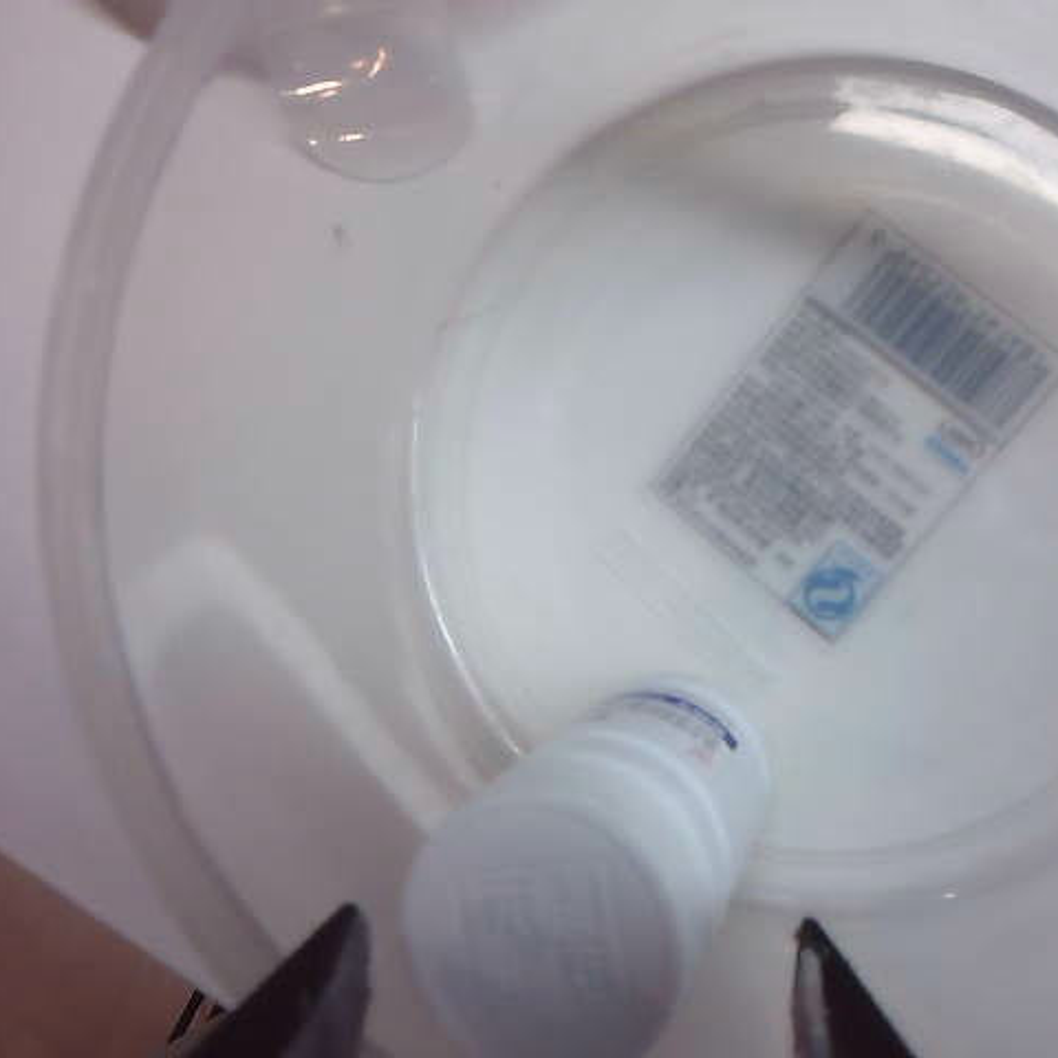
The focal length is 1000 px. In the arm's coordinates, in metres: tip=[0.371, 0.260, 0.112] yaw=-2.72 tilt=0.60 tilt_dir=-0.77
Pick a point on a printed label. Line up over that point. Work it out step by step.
Printed label: at (871, 430)
Spot straight below the gripper: (618, 872)
Error right in the image ~ 0.022 m
Error up in the image ~ 0.054 m
Image right, in the arm's axes = (cos(yaw), sin(yaw)) = (cos(-2.72), sin(-2.72)) = (-0.912, -0.409)
Image up, in the arm's axes = (-sin(yaw), cos(yaw)) = (0.409, -0.912)
Move = error right * image right + error up * image up = 0.022 * (-0.912, -0.409) + 0.054 * (0.409, -0.912) = (0.002, -0.058) m
Goal = tip + move = (0.371, 0.260) + (0.002, -0.058) = (0.373, 0.202) m
Distance to move = sqrt(0.002**2 + (-0.058)**2) = 0.058 m
Lined up before the move (within 0.02 m)? 0.058 >= 0.02, so no
